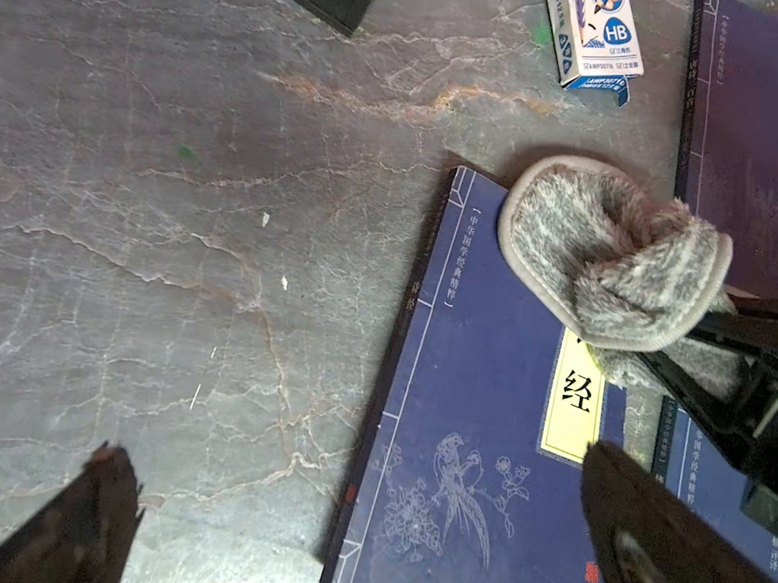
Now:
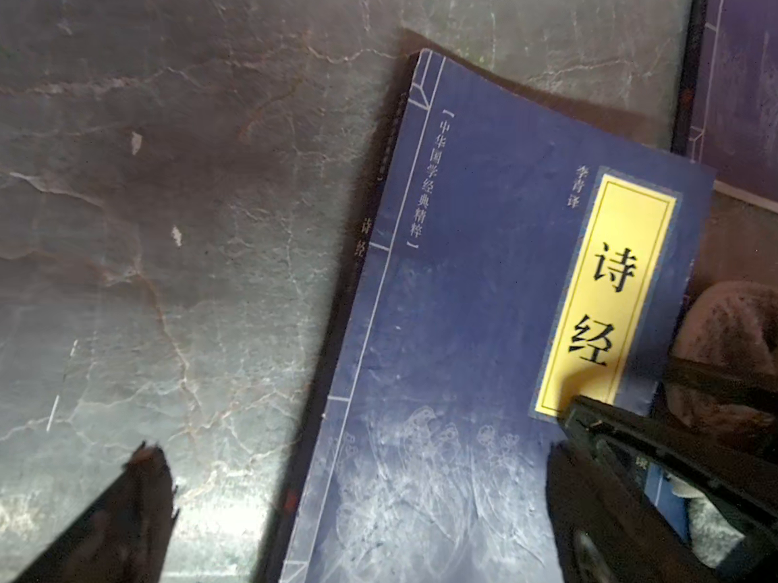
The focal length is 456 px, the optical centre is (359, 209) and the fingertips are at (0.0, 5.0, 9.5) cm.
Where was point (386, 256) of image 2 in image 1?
[429, 310]
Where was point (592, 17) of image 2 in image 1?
[593, 145]
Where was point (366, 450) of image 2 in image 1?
[409, 462]
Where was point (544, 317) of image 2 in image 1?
[545, 369]
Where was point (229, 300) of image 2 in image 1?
[314, 332]
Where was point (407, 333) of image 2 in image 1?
[442, 372]
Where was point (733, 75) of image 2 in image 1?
[720, 193]
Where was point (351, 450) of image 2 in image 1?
[398, 459]
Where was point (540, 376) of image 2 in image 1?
[543, 418]
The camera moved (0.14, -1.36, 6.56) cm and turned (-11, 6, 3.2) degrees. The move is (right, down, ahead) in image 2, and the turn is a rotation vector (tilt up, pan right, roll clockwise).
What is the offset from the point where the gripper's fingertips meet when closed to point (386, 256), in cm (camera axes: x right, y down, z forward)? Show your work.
Match in image 1: (429, 310)
Lens distortion: small, but non-square pixels can throw off triangulation
Depth ≈ 16.1 cm
Right of the camera ≈ 0.9 cm
Down from the camera ≈ 1.5 cm
Offset = (right, down, depth) − fingertips = (0.9, 1.5, 16.1) − (0.0, 5.0, 9.5) = (0.9, -3.5, 6.6) cm
Between the fingers? no
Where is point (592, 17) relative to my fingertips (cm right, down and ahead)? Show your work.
Match in image 1: (593, 145)
Lens distortion: small
Corrected for the turn = (593, 145) rotated by (11, -6, -3.2) degrees = (539, 45)
Parallax in x = 539 − 592 = -53 px
Pixels from centre = 539 − 359 = 180 px
Depth = (focal length × move right − pixels from centre × move ahead) / parallax = (456 × 0.14 − 180 × 6.56) / (-53) = (63.84 − 1180.8) / (-53) = -1116.96 / (-53) = 21.1 cm
Right of the camera ≈ 10.8 cm
Down from the camera ≈ -8.3 cm
Offset = (right, down, depth) − fingertips = (10.8, -8.3, 21.1) − (0.0, 5.0, 9.5) = (10.8, -13.3, 11.6) cm
Between the fingers? no
